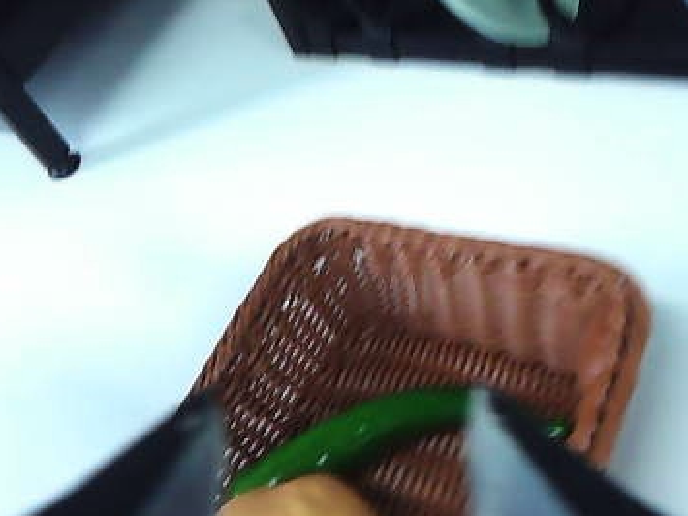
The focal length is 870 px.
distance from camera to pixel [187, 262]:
575 millimetres
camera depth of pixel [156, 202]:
626 millimetres
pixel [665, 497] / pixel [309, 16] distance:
417 millimetres
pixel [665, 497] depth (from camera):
383 millimetres
